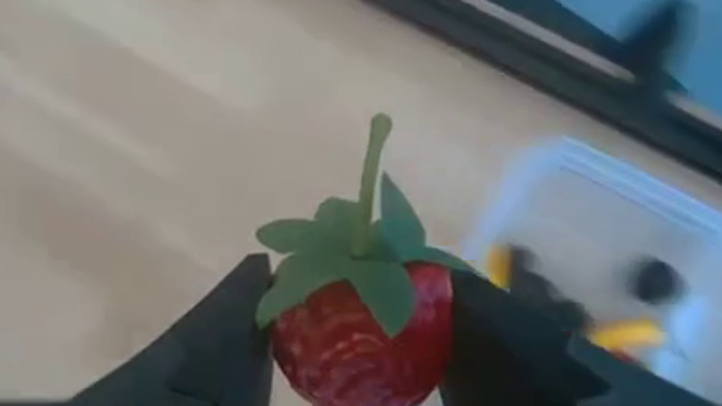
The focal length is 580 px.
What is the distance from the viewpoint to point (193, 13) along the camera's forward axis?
36.5cm

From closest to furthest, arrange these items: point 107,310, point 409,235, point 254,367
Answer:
1. point 254,367
2. point 409,235
3. point 107,310

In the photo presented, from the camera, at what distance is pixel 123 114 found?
356 millimetres

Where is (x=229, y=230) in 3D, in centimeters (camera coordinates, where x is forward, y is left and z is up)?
(34.6, 8.1, -1.7)

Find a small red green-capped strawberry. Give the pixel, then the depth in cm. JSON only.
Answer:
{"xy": [357, 342], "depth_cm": 8.8}

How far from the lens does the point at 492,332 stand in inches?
3.14

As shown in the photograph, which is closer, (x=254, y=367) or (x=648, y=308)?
(x=254, y=367)

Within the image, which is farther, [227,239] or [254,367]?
[227,239]

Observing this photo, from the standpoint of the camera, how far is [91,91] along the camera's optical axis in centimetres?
35.8

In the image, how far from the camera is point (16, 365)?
33.2cm

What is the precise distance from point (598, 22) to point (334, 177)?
18.8cm

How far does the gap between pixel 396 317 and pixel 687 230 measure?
1.030 ft

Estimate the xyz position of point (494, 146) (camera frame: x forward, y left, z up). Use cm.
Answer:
(35.5, -7.9, 3.4)

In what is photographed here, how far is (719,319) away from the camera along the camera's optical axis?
1.116 ft

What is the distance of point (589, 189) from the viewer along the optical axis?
352mm

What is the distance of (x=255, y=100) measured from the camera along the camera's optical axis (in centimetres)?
35.8

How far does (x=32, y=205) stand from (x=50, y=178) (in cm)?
2.0

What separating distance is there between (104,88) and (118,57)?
0.022 meters
